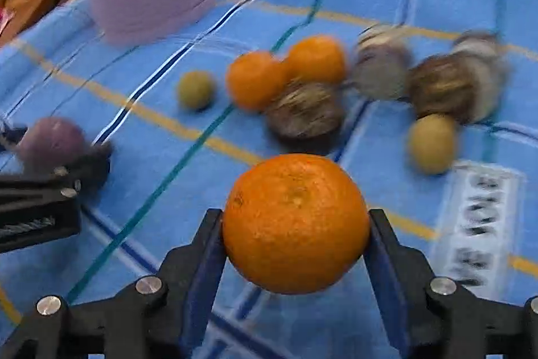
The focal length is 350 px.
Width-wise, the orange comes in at four centimetres.
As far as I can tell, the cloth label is fourteen centimetres from the camera.
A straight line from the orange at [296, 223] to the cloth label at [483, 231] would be ten centimetres long.
